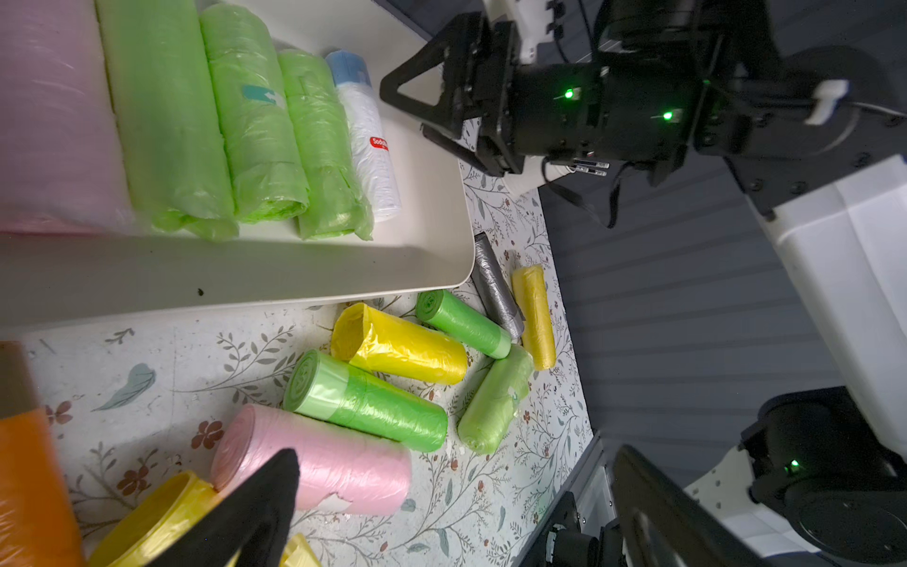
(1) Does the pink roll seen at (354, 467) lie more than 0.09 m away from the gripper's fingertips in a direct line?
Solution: Yes.
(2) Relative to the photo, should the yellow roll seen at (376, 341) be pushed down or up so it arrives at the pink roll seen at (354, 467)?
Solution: Down.
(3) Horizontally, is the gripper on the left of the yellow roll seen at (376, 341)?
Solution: No.
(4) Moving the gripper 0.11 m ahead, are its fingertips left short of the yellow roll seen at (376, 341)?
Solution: Yes.
